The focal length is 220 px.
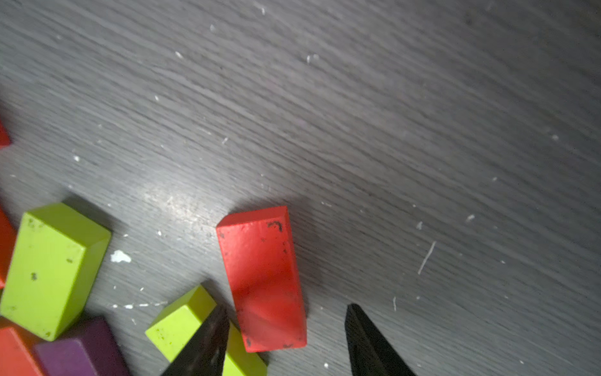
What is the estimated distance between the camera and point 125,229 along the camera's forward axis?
0.345 feet

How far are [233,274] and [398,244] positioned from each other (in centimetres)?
7.4

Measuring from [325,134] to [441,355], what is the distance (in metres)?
0.118

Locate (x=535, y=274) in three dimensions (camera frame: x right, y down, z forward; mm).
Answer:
(104, 36, 100)

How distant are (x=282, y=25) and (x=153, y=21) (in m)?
0.053

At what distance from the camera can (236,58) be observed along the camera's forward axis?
87 mm

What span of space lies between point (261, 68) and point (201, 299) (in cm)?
10.4

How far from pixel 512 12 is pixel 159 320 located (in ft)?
0.604

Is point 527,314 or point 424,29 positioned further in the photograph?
point 527,314

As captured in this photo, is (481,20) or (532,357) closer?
(481,20)

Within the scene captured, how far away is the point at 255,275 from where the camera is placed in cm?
8.9

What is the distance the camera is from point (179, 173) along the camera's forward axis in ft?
0.321

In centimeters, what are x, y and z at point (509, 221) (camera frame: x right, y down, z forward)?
(8.8, 1.4, 9.6)

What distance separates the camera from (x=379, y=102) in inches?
3.48

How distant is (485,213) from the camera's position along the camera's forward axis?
0.096 m

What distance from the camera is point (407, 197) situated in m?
0.096

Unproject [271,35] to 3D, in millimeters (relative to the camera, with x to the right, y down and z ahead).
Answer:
(-12, -56, 85)

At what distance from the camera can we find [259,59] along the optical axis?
87 millimetres

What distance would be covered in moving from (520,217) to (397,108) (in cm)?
6.8

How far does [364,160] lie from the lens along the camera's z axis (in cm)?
9.4
